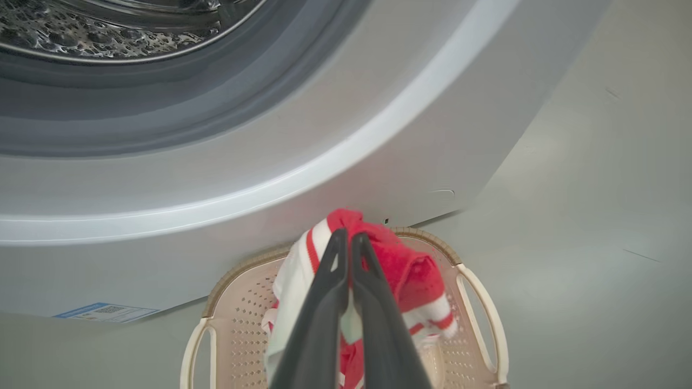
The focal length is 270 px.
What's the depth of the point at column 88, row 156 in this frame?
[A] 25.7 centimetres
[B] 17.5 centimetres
B

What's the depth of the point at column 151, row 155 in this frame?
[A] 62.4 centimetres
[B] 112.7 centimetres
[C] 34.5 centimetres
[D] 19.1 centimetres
D

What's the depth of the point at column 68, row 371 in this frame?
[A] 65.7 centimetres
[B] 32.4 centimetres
B

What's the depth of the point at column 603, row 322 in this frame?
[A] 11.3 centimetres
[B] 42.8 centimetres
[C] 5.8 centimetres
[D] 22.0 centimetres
B

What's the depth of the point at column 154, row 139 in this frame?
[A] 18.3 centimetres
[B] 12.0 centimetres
A

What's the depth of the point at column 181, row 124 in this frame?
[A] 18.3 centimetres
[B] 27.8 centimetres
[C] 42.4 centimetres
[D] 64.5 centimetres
A

